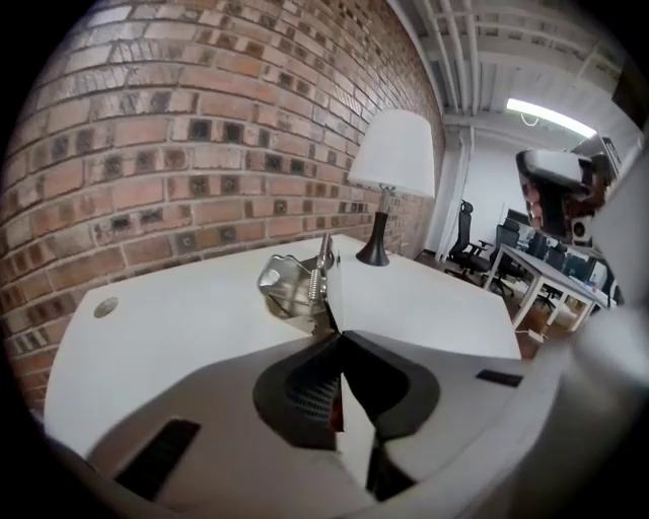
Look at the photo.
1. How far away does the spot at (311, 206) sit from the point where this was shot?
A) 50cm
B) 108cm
A
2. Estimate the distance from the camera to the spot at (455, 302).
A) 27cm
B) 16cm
A
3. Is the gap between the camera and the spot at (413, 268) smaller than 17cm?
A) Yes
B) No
B
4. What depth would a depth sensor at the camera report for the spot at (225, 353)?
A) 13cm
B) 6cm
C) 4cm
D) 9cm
A
